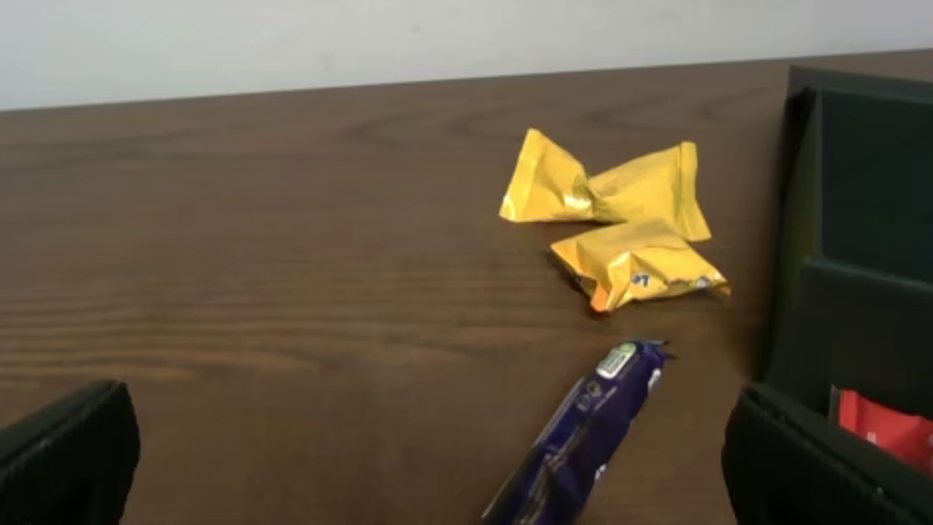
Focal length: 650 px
gripper tip distance to the shiny blue plastic snack packet @ <531, 514>:
14.4 cm.
